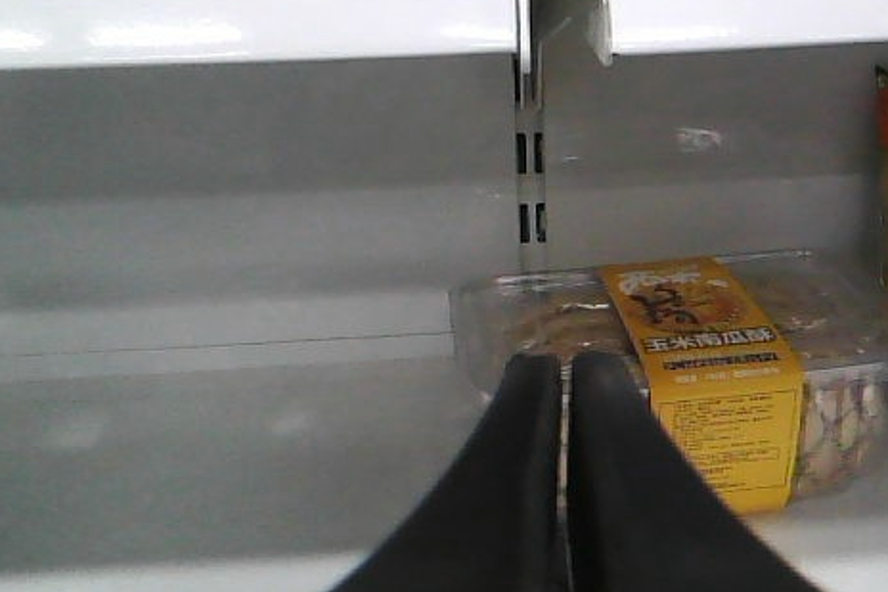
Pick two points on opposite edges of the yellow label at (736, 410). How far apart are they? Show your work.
Real size ≈ 14.9 cm
Opposite edges: (678, 261), (774, 507)
Apparent size = √((774 - 678)² + (507 - 261)²) = 264 px
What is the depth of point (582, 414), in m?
0.098
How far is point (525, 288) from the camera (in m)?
0.555
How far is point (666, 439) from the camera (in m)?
0.094
